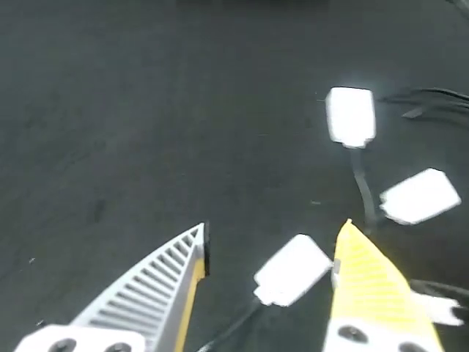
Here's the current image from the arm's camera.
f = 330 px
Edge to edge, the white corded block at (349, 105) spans 4.5 cm.
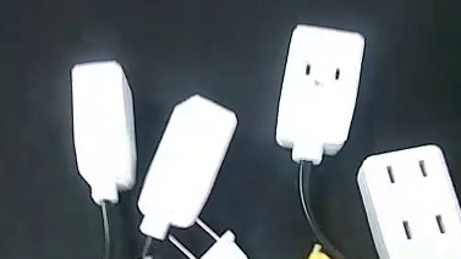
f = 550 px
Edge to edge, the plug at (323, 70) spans 2.8 cm.
